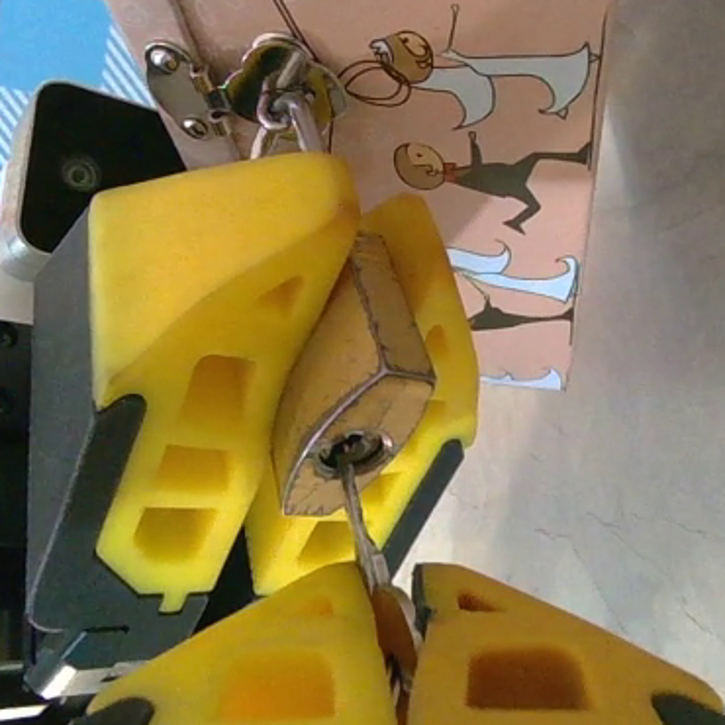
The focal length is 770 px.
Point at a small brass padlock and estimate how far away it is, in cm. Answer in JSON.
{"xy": [365, 369], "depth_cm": 8.8}
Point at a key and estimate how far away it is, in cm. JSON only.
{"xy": [361, 526], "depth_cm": 9.5}
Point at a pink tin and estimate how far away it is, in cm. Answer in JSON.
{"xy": [443, 24], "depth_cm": 11.8}
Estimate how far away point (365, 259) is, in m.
0.096
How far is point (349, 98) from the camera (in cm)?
13.1
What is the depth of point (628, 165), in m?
0.269
